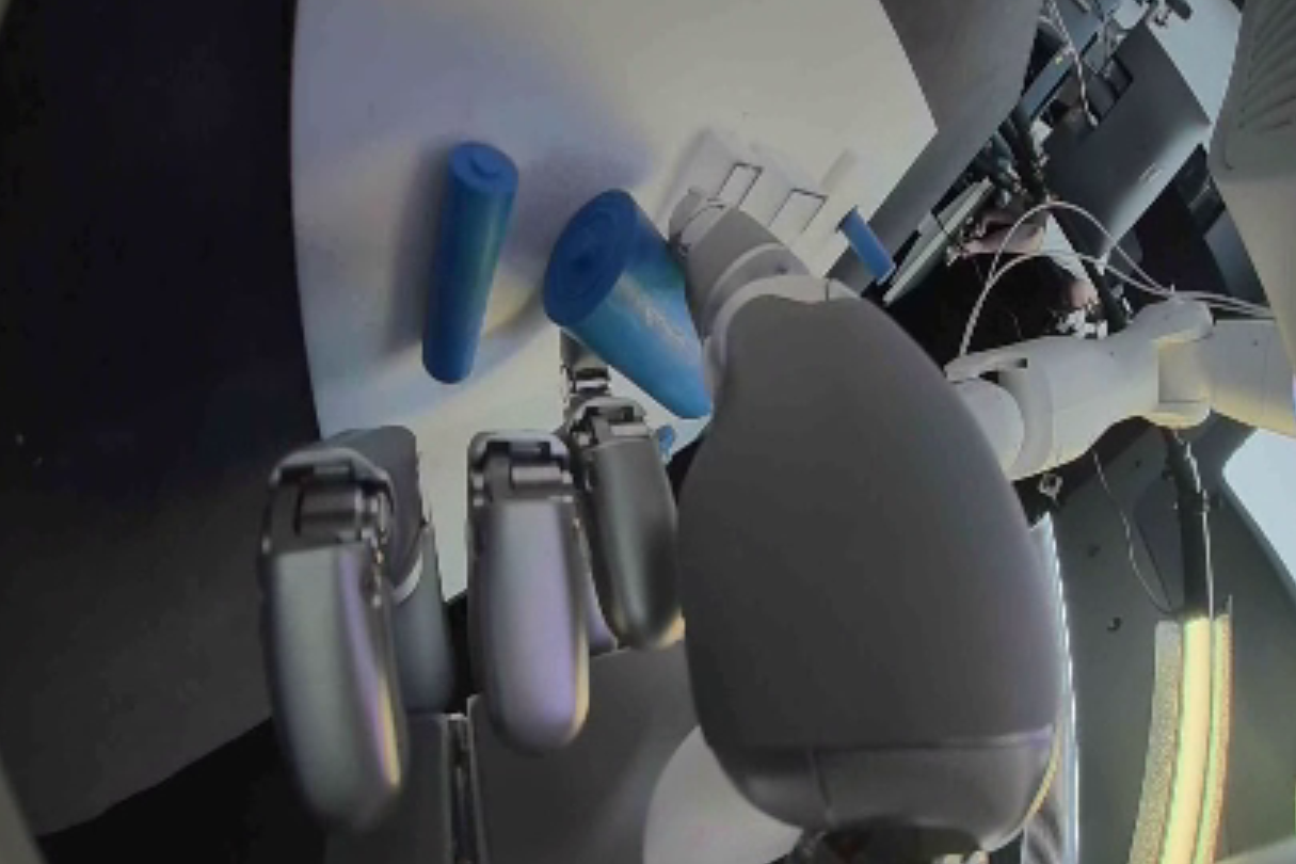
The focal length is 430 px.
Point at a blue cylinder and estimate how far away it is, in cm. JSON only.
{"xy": [481, 180], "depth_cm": 7.0}
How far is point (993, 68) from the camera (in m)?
0.292
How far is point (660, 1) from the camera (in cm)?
8.0
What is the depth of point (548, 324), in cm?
14.1
